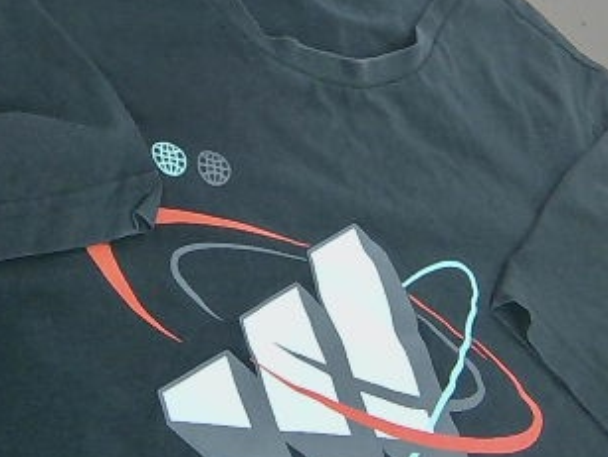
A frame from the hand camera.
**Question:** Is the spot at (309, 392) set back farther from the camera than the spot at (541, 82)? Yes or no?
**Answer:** No

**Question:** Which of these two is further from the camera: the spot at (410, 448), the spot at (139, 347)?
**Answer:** I'd go with the spot at (410, 448).

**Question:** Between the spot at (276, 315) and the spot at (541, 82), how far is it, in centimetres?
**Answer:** About 25.7 cm, straight-line.

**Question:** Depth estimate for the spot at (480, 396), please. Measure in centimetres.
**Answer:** Roughly 47.8 cm from the viewpoint.

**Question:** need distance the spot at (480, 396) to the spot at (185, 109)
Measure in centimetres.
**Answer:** Somewhere around 20.7 cm.

